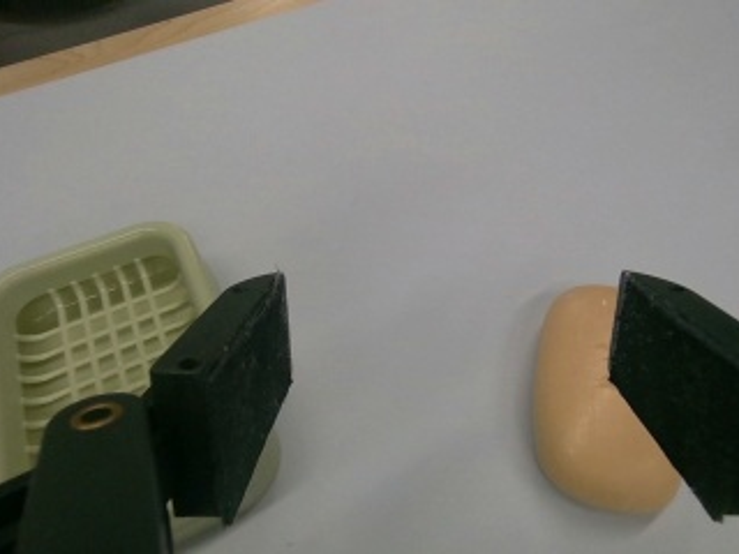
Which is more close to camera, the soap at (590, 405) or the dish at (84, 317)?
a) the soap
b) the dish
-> a
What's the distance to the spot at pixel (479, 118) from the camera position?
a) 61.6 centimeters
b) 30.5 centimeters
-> b
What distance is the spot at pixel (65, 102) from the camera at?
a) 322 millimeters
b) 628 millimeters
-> a
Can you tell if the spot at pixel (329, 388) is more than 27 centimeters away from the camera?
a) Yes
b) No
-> b
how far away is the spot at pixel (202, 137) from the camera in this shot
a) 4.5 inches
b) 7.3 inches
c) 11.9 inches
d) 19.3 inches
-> c
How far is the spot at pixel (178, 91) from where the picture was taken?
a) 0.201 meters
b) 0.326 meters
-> b
